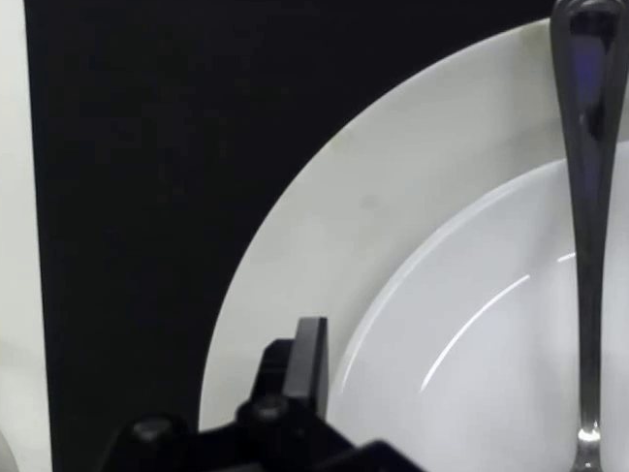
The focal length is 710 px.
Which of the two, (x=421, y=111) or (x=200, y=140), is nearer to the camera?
(x=421, y=111)

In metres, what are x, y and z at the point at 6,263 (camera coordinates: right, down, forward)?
(-0.106, 0.010, 0.256)

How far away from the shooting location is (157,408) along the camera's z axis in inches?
9.73

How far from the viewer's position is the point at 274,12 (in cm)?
21.9

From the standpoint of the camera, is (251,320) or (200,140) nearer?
(251,320)

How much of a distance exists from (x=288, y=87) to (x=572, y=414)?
5.06 inches

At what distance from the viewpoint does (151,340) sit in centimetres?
24.4

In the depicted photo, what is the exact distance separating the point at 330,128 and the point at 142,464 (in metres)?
0.14

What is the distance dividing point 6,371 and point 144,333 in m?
0.06

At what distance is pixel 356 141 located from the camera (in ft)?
0.64

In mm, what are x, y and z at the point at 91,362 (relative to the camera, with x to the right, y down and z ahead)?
(-77, 44, 252)

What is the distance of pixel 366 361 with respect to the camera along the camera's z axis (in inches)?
7.94

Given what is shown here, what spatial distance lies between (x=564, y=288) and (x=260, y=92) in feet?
0.36

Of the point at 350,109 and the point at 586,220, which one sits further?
the point at 350,109

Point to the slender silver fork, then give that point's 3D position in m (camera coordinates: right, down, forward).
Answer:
(588, 198), at (0.069, -0.010, 0.175)

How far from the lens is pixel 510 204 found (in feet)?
0.62

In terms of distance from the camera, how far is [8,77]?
9.72 inches

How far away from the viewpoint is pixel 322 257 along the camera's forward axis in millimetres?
202
